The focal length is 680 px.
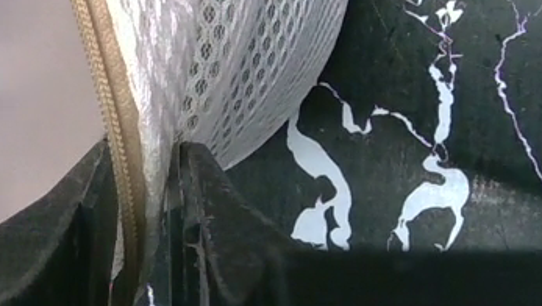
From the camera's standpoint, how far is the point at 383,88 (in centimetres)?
23.7

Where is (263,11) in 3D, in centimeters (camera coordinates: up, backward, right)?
(3.5, -16.6, -0.2)

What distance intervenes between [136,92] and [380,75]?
0.139 meters

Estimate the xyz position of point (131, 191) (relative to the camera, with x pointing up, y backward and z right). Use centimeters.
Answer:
(-0.6, -11.5, -2.4)

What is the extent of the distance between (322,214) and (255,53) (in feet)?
0.344

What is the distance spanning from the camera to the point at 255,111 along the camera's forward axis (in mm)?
175

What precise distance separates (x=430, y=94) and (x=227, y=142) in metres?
0.090

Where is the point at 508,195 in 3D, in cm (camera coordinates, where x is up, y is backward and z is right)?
(-1.3, -22.9, 7.4)

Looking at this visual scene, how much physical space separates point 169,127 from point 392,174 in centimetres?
13.1

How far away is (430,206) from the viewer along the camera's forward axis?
0.240 meters

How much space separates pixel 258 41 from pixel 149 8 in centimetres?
5.2

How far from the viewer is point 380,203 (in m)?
0.247

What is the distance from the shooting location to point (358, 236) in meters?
0.253

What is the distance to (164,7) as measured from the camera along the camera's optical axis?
0.123m

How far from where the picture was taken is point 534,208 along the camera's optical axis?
0.226 meters

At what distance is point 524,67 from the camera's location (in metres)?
0.218

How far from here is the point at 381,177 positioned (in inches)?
9.63
